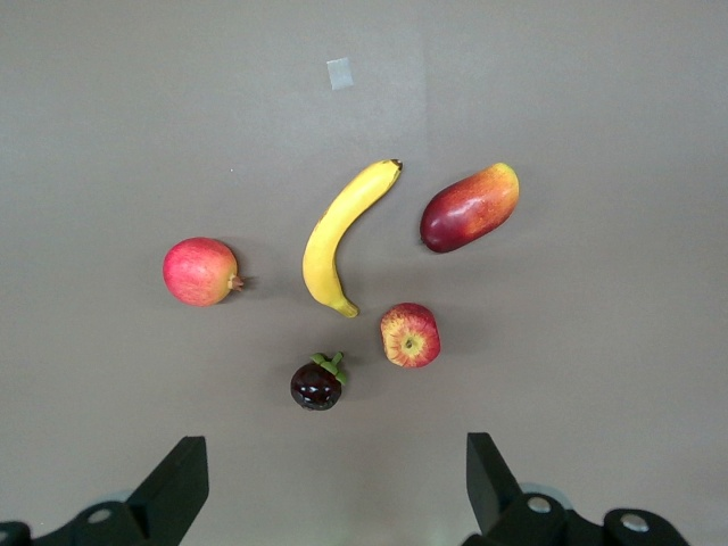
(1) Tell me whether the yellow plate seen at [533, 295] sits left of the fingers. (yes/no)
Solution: No yellow plate in view, so I can't say.
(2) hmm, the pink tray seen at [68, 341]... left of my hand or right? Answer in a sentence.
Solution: This image doesn't seem to have a pink tray in it.
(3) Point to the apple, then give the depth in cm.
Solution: [410, 334], 48.2 centimetres
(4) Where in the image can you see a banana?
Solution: [339, 232]
